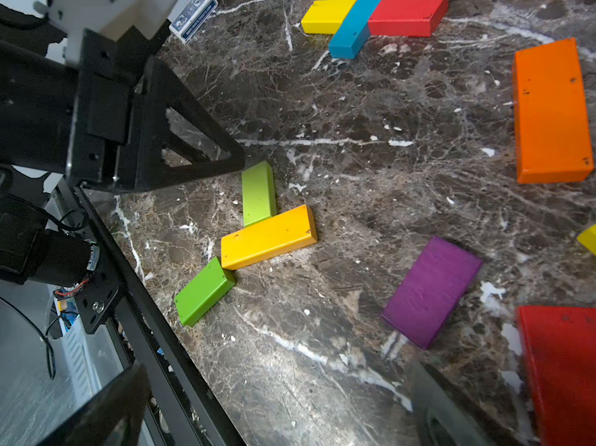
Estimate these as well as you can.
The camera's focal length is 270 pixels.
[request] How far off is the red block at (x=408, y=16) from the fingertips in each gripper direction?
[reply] 11.8 centimetres to the right; 13.7 centimetres up; 22.9 centimetres forward
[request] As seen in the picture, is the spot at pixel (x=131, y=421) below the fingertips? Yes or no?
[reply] Yes
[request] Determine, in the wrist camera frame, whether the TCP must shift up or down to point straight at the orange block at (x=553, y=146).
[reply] Up
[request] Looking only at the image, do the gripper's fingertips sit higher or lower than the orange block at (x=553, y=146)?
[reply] Lower
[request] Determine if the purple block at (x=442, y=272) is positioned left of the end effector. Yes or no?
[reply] No
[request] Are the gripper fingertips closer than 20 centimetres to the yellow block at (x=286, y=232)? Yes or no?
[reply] Yes
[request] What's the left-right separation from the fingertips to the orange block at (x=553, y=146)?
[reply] 15.9 centimetres to the right
